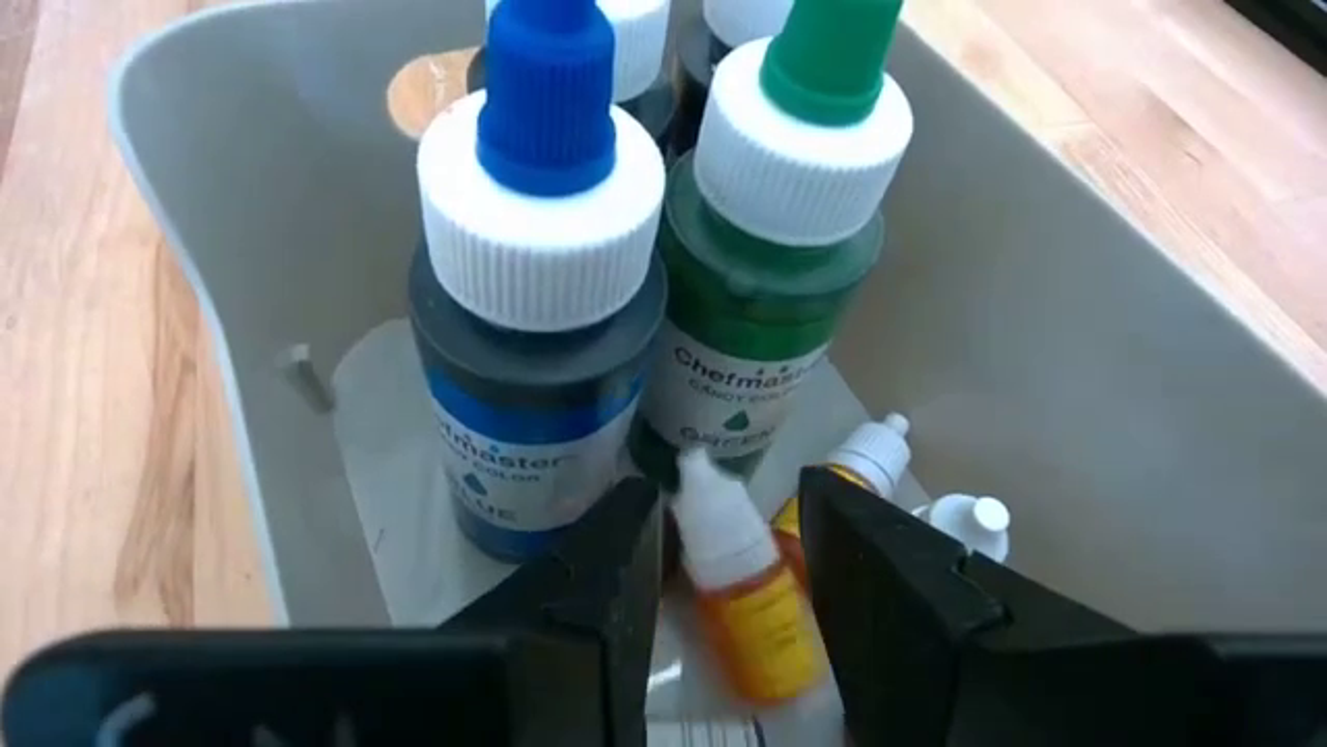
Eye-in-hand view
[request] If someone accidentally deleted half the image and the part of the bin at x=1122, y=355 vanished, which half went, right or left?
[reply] Right
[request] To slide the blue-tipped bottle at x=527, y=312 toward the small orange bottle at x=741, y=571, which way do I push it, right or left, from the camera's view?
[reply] Right
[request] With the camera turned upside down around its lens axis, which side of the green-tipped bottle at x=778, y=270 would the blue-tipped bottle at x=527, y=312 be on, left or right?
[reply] Right
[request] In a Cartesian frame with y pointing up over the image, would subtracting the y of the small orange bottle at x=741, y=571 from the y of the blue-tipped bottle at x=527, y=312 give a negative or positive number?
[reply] Positive
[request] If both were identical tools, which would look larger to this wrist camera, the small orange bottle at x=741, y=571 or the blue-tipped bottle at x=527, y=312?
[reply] The blue-tipped bottle
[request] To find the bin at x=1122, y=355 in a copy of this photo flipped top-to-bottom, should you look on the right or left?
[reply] Right
